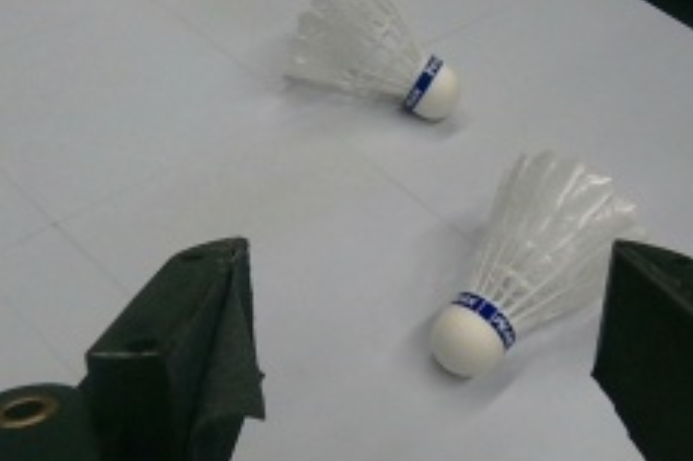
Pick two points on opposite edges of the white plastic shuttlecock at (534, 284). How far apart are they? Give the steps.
True span ~ 7.2 cm
Edges: (495, 362), (590, 174)
Span in pixels = sqrt((590 - 495)**2 + (362 - 174)**2) = 211 px
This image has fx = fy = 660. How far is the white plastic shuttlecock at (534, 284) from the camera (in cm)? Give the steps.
Distance = focal length * true span / span in pixels = 660 * 7.2 / 211 = 22.5 cm
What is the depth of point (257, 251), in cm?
24.7
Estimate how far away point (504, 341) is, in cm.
22.1
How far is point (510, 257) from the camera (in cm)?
22.5
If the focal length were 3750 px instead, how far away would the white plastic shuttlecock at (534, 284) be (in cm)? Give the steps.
Distance = focal length * true span / span in pixels = 3750 * 7.2 / 211 = 128.0 cm
